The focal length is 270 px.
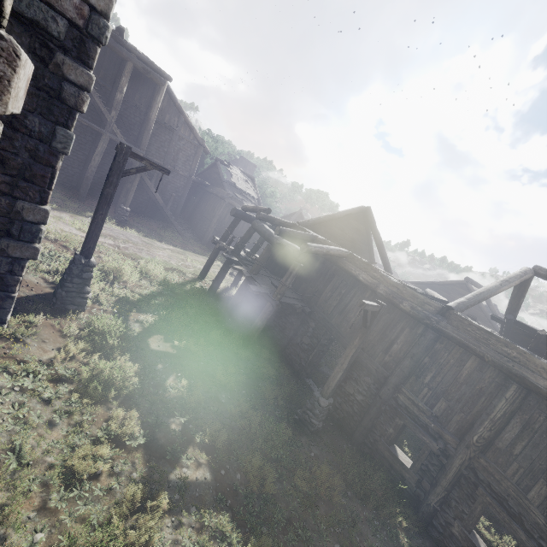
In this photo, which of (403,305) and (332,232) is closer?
(403,305)

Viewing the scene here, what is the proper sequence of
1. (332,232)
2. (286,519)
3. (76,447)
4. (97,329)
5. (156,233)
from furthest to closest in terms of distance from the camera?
1. (156,233)
2. (332,232)
3. (97,329)
4. (286,519)
5. (76,447)

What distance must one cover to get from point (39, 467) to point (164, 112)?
80.3 ft

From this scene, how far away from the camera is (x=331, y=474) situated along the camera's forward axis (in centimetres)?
770

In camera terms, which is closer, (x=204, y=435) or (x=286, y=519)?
(x=286, y=519)

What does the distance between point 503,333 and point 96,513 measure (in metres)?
17.3

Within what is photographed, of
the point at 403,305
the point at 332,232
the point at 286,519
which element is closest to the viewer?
the point at 286,519

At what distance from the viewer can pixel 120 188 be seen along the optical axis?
22375mm

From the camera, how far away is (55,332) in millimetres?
7387

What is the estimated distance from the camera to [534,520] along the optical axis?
6199mm

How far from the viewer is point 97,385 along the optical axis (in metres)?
6.38

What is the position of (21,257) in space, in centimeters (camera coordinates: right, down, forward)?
(-537, -34, 584)

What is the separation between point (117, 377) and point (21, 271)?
3177mm

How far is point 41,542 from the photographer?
152 inches

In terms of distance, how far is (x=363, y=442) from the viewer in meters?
9.34

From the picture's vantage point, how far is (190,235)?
26.5 metres

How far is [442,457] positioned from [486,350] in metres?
3.25

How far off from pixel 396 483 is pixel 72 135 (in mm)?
12017

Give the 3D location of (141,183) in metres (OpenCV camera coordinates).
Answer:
(-11.11, -7.59, 23.02)

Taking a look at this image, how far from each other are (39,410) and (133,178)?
17171mm

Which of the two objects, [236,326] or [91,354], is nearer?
[91,354]

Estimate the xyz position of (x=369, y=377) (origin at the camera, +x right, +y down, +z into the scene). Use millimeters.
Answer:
(3466, 3743, 9859)

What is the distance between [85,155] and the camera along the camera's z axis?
794 inches
